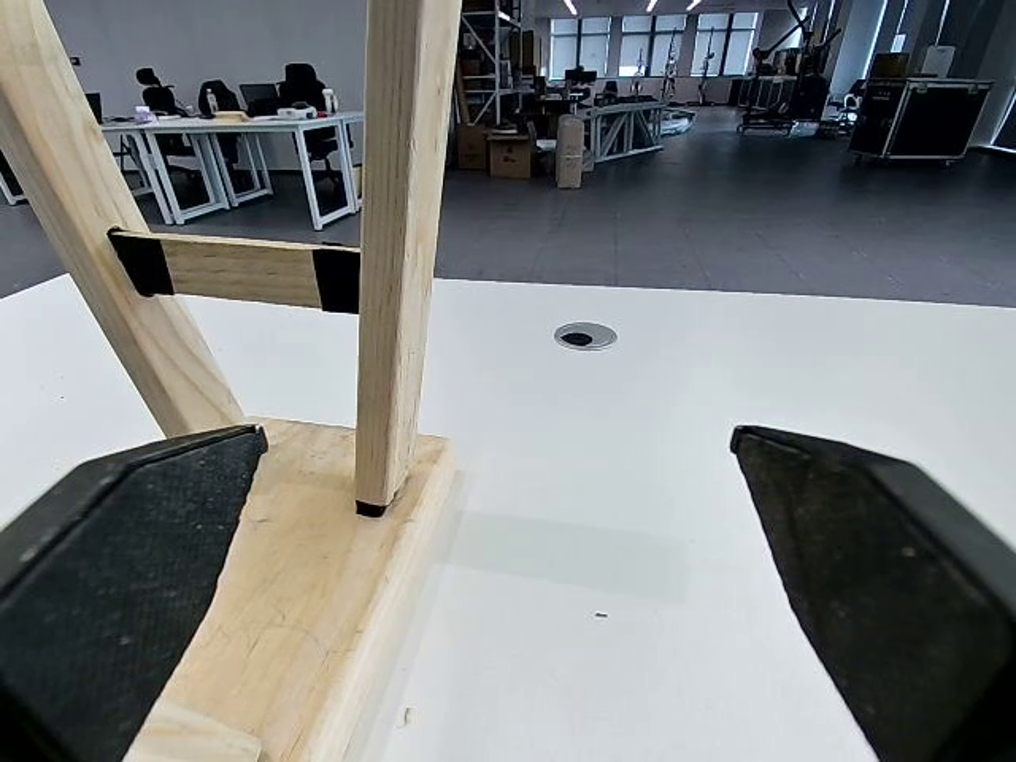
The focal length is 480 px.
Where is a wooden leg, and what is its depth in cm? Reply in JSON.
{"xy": [410, 32], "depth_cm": 12.3}
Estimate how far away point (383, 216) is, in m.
0.148
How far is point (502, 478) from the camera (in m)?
0.302
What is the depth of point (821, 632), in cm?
6.9
